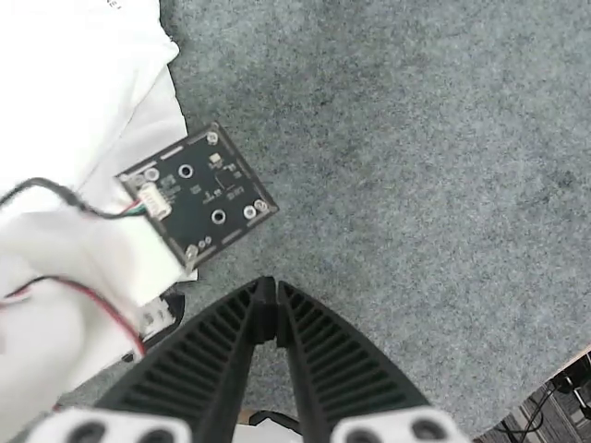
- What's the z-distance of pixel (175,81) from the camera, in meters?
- 0.272m
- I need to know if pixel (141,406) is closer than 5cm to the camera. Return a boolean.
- false
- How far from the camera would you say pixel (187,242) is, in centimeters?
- 13.5cm
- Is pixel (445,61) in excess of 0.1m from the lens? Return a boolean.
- true
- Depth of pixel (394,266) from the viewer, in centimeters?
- 27.4cm
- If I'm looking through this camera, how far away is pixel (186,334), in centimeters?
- 10.3cm
